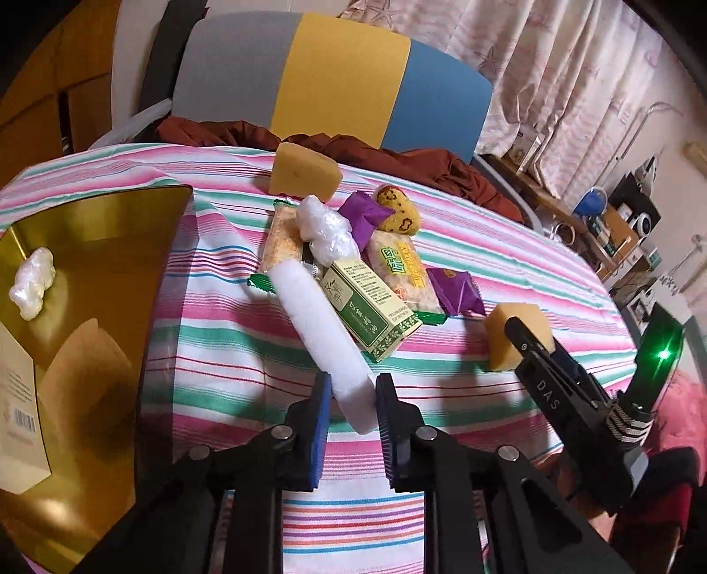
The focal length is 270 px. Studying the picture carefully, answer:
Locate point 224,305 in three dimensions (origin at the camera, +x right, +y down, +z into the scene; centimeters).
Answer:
(-9.1, -0.2, 18.0)

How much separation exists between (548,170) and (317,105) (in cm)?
114.5

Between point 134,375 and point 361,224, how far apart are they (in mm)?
215

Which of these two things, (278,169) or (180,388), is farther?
(278,169)

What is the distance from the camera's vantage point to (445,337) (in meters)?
0.228

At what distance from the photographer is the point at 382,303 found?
6.94 inches

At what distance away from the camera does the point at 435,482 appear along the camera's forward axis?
0.184ft

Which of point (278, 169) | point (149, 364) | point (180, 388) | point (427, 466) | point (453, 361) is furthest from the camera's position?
point (278, 169)

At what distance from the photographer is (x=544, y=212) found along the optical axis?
0.900m

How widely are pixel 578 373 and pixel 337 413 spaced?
0.210 metres

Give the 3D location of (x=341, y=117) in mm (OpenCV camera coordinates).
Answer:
(-32, -620, 721)

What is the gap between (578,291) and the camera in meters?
0.435

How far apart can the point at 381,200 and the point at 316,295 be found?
0.165 metres

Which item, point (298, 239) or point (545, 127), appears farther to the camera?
point (545, 127)

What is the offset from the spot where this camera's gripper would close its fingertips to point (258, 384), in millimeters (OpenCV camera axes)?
(-57, 12, 25)

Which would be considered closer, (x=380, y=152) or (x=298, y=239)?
(x=298, y=239)

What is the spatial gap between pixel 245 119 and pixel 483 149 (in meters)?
1.010

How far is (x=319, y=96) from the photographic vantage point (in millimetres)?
660

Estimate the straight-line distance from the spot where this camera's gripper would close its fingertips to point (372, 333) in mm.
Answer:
52

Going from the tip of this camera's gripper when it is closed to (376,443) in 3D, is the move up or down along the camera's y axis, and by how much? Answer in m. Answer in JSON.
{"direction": "down", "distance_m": 0.049}

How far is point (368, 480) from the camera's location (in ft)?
0.456

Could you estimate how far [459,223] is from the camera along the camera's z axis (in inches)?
15.14

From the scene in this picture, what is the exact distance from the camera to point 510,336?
0.640 ft

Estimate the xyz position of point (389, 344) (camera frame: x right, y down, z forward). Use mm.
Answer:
(25, 23, 174)

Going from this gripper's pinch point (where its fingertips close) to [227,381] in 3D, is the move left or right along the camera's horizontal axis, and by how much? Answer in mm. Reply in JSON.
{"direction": "left", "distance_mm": 75}

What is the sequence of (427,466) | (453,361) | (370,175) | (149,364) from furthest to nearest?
(370,175) > (453,361) > (149,364) > (427,466)

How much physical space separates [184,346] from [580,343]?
50.5cm
